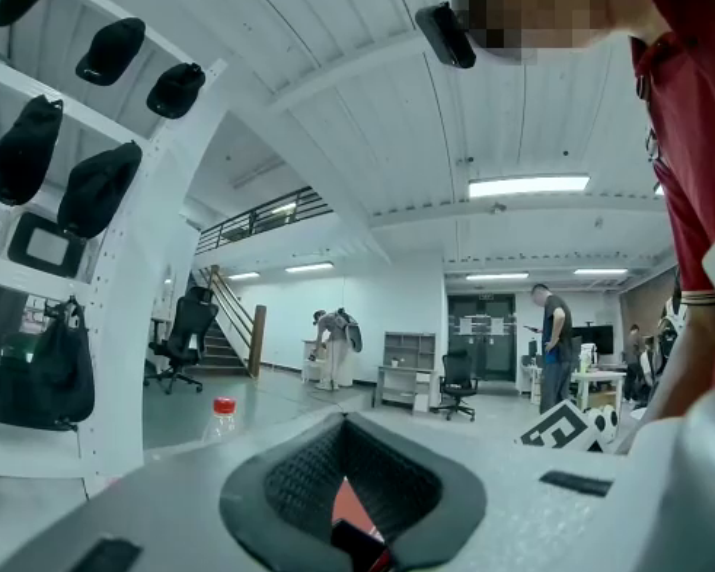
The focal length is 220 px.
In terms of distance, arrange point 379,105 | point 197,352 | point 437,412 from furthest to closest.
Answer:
1. point 437,412
2. point 197,352
3. point 379,105

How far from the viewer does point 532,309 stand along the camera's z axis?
4.96m

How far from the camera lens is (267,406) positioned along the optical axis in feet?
6.46

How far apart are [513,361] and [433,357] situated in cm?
313.1

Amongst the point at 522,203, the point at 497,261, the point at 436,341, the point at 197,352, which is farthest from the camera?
the point at 497,261

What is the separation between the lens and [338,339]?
326.8cm

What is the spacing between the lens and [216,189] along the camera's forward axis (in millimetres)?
4740

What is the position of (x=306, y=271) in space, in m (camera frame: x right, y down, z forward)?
(-1.114, -0.331, 4.747)

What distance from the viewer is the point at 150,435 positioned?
2.791ft

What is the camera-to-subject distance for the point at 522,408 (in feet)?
9.96

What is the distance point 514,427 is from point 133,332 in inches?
146.57

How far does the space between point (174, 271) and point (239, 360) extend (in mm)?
1853

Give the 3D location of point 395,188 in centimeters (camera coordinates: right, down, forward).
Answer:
(47.6, -121.0, 264.0)

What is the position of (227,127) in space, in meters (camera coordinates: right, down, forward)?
(-2.216, -2.898, 3.119)

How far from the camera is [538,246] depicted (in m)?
3.44

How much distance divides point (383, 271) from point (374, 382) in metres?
2.06

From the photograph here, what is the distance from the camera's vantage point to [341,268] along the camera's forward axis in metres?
4.52

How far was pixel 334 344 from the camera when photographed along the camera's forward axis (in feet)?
10.76

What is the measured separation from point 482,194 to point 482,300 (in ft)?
14.18

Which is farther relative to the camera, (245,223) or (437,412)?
(245,223)

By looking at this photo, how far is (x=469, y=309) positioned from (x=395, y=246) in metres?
2.97

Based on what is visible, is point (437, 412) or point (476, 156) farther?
point (437, 412)
